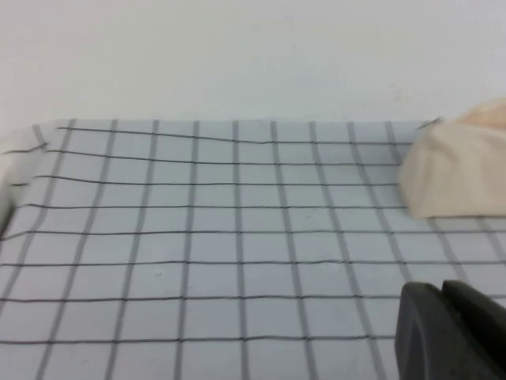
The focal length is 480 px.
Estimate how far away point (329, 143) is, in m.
0.57
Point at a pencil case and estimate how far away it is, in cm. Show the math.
Position in the image: (462, 169)
Opposite edges: (452, 119), (452, 216)
Apparent size = 216 - 119 = 97 px
Actual size: about 9.2 cm
Distance from the camera = focal length * actual size / apparent size = 480 * 9.2 / 97 = 45.5 cm
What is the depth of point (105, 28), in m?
0.51
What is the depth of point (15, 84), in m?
0.54
